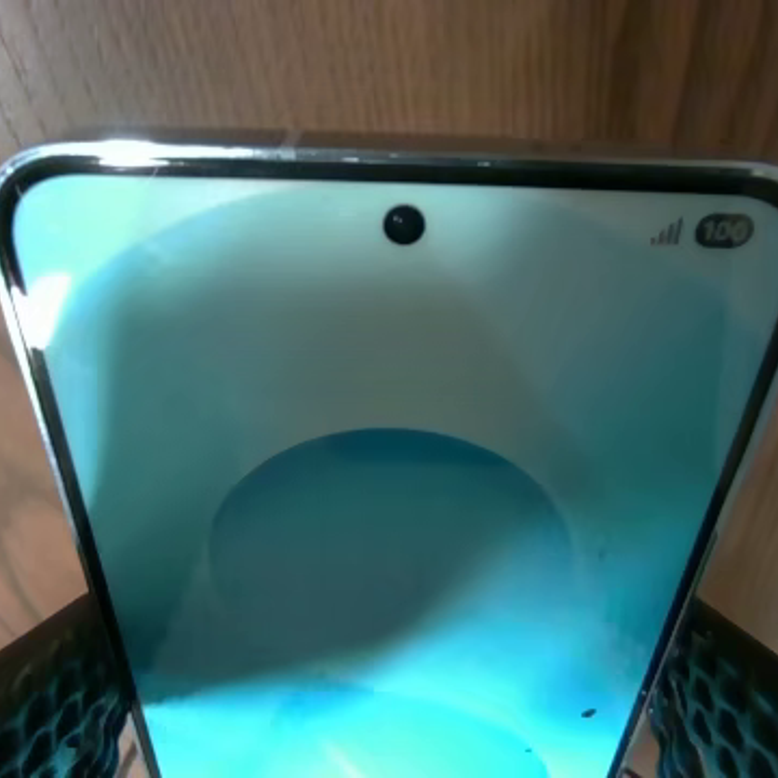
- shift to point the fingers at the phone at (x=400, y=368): Right: 0.3 cm, then up: 4.4 cm.
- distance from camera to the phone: 6.8 cm.
